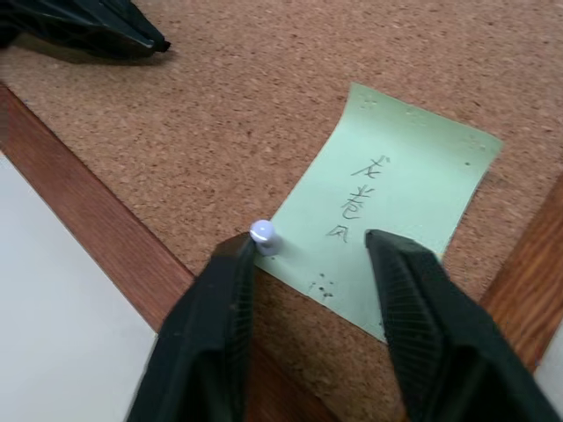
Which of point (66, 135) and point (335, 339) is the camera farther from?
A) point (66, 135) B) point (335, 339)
A
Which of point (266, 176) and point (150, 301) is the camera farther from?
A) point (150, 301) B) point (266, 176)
B
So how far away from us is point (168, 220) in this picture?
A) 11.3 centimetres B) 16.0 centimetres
A
